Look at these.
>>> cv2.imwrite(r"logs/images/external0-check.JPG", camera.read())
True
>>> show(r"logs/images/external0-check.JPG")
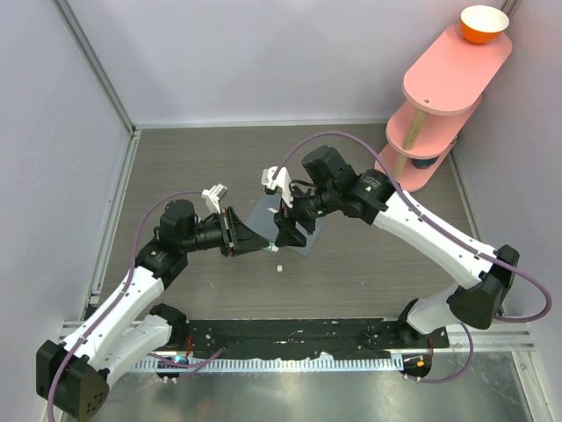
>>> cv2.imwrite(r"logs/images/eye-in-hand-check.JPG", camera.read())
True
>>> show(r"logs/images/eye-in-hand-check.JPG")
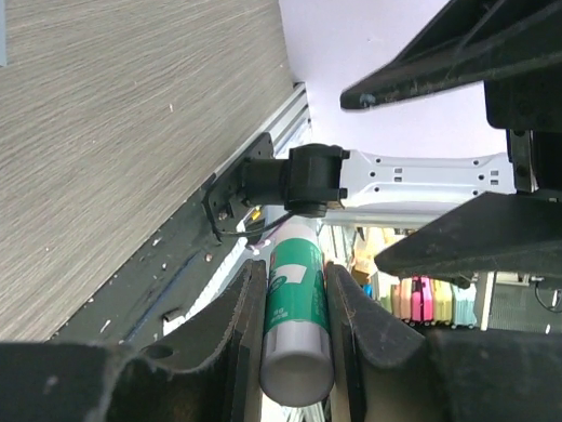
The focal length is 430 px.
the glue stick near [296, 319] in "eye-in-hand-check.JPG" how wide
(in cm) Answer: 1.6 cm
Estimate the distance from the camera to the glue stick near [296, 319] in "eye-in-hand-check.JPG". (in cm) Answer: 11.1 cm
